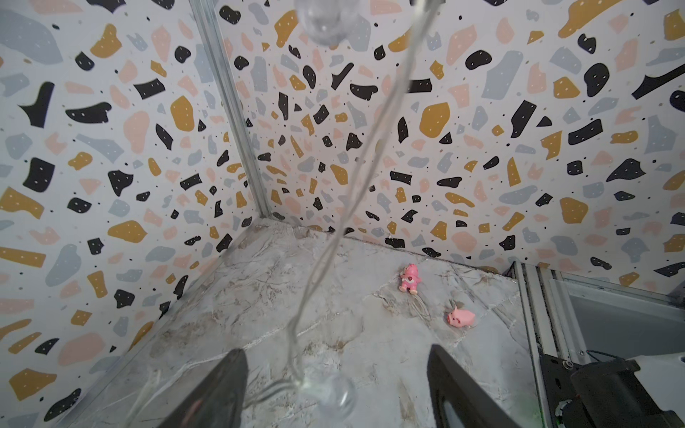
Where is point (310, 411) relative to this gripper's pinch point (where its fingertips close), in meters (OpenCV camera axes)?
(-0.045, 0.236, 0.293)

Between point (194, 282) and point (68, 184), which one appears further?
point (194, 282)

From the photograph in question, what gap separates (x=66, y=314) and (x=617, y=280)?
43.09 inches

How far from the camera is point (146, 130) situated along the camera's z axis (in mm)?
464

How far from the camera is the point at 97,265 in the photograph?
428mm

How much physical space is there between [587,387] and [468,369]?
0.161m

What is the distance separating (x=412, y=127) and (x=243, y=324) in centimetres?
52.9

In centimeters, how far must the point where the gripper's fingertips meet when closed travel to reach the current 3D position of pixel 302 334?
42.6

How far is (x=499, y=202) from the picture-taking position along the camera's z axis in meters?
0.536

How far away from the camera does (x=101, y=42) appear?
1.261ft

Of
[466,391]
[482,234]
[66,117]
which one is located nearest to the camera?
[466,391]

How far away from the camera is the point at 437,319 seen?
48.9 centimetres

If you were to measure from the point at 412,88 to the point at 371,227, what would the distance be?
0.349 m

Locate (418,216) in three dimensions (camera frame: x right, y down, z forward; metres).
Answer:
(0.208, -0.014, 0.626)

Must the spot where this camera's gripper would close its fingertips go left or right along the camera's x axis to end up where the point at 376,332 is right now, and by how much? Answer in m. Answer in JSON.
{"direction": "right", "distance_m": 0.076}

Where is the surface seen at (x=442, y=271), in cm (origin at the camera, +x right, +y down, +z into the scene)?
(24.9, 10.9, 57.4)

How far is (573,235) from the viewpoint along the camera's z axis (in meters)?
0.520

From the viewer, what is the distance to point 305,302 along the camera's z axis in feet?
1.758

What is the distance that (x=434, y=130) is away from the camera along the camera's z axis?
0.500 metres

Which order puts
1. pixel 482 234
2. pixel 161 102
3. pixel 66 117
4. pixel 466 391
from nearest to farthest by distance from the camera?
pixel 466 391 → pixel 66 117 → pixel 161 102 → pixel 482 234

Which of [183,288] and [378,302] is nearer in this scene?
[378,302]

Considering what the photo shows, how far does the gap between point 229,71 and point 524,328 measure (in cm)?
82.3

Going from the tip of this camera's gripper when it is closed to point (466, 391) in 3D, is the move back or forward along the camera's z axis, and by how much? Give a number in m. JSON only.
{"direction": "back", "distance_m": 0.027}

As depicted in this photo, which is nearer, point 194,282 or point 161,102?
point 161,102

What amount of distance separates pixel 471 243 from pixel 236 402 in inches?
25.67

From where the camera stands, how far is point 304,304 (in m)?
0.532

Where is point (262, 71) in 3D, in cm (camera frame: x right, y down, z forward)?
(-17.5, -32.5, 55.0)
